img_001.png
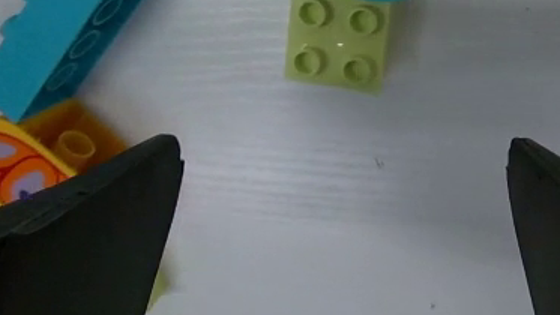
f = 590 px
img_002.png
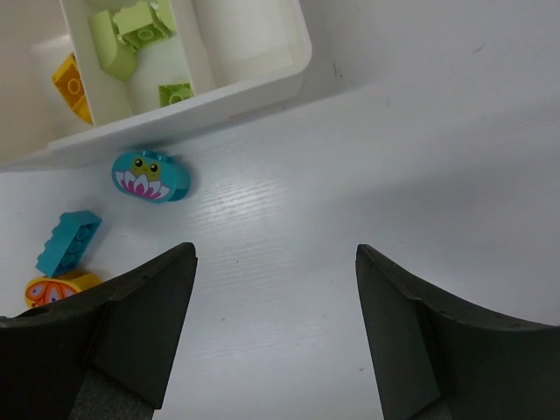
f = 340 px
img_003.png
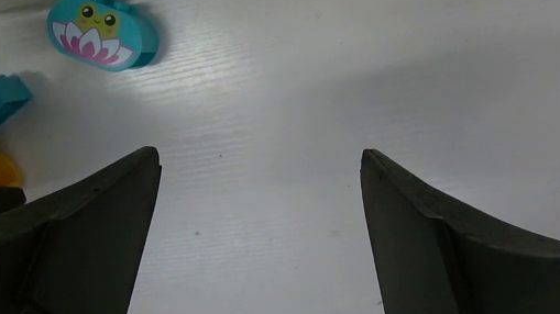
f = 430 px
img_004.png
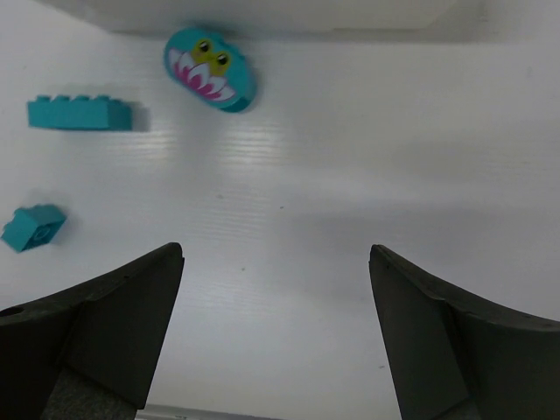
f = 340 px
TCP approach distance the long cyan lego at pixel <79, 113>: 12.7 centimeters
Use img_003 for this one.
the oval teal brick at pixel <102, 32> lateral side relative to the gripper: left
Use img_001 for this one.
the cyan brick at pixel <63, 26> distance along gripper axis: 4.9 centimeters
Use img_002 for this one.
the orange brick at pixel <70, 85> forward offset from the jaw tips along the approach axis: 20.2 centimeters
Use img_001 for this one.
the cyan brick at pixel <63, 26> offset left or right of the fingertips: 9.0 centimeters left
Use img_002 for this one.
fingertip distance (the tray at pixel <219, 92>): 13.1 centimeters
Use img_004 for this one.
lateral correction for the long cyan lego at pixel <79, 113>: 14.6 centimeters left
